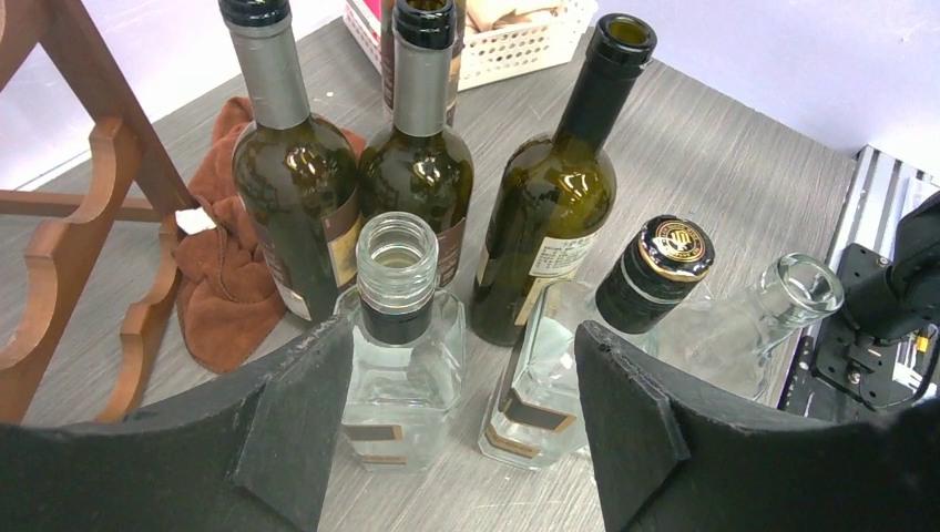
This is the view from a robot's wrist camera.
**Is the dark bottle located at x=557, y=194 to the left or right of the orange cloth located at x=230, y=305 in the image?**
right

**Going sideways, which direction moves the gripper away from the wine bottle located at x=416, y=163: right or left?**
right

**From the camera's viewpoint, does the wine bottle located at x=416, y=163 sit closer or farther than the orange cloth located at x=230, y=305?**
closer

